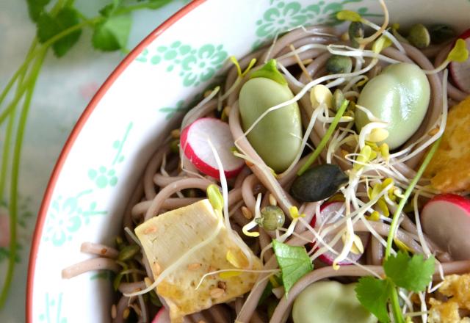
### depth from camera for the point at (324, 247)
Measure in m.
about 0.192 meters

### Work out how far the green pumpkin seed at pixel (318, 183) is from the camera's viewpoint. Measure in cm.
about 19.4 centimeters

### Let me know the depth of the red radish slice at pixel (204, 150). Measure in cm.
about 20.6 centimeters

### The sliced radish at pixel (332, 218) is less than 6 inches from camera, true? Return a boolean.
false

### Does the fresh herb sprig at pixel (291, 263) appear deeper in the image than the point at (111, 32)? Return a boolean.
false

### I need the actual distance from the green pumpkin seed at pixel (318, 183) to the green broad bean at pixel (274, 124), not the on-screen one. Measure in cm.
about 1.7 centimeters

